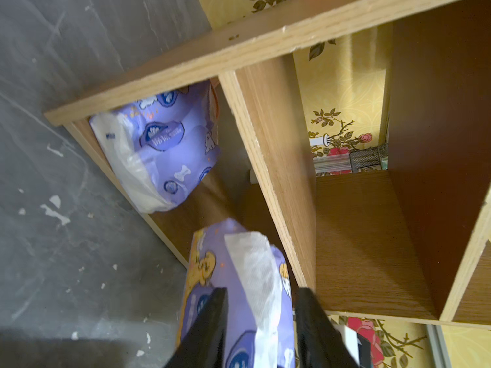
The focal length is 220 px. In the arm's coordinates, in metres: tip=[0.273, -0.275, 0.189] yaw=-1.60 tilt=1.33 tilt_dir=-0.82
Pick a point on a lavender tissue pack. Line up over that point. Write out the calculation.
Lavender tissue pack: pixel (236, 261)
Spot straight below the gripper: (9, 280)
Gap right in the image ≈ 0.061 m
Gap up in the image ≈ 0.011 m
Image right, in the arm's axes = (cos(yaw), sin(yaw)) = (cos(-1.60), sin(-1.60)) = (-0.029, -1.000)
Image up, in the arm's axes = (-sin(yaw), cos(yaw)) = (1.000, -0.029)
Move = gap right × image right + gap up × image up = 0.061 × (-0.029, -1.000) + 0.011 × (1.000, -0.029) = (0.009, -0.061) m
New position = tip + move = (0.273, -0.275) + (0.009, -0.061) = (0.282, -0.336) m
Distance to move = √(0.009² + (-0.061)²) = 0.062 m
Lined up before moving (within 0.02 m)? 0.062 ≥ 0.02, so no
